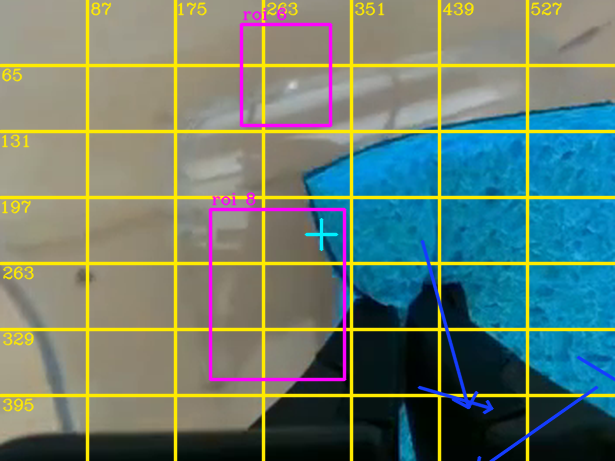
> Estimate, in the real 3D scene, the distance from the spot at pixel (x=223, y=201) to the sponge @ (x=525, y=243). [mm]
106mm
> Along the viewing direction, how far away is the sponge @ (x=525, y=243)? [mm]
105mm
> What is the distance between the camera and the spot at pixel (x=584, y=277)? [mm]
108mm
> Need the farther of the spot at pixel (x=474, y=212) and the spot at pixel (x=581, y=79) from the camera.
the spot at pixel (x=581, y=79)
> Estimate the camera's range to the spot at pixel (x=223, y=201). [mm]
185mm
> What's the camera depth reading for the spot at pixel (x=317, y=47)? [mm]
181mm
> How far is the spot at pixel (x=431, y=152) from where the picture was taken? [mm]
100mm
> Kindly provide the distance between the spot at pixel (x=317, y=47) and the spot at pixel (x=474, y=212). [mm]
101mm
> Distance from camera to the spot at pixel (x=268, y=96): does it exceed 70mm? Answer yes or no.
yes
